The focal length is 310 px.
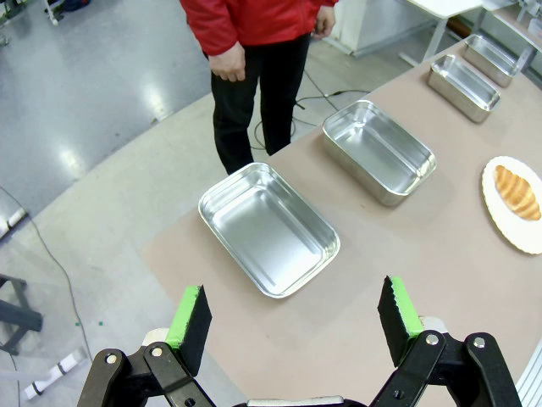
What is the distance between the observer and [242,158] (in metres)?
1.321

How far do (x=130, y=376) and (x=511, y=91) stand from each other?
3.411 ft

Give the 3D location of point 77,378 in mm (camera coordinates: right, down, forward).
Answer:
(-888, 780, 1055)

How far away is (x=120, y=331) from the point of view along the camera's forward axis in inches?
46.77

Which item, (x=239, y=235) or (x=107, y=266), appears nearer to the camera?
(x=239, y=235)

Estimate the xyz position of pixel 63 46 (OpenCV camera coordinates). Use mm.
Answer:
(-2068, -1614, 2264)

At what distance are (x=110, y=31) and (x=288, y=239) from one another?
2948mm

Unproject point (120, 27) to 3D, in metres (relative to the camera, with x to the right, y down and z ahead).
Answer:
(-1.427, -1.710, 2.319)

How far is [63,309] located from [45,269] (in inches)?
10.70

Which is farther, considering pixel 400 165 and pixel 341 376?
pixel 400 165

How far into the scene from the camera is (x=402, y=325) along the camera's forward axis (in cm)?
10.1

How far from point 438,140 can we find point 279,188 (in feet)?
1.179

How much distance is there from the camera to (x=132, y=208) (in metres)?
1.483

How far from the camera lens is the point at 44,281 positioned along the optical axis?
4.197ft

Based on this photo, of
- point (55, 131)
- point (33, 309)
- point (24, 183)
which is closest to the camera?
point (33, 309)

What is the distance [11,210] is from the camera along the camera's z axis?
4.792ft

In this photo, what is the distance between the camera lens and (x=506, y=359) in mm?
357

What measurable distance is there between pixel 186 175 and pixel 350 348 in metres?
1.360

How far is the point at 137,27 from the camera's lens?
2.294 meters

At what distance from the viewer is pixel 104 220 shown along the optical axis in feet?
4.757

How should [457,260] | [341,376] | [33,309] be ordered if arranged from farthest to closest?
1. [33,309]
2. [457,260]
3. [341,376]

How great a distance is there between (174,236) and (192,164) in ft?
3.974

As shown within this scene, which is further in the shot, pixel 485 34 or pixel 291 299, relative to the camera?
pixel 485 34
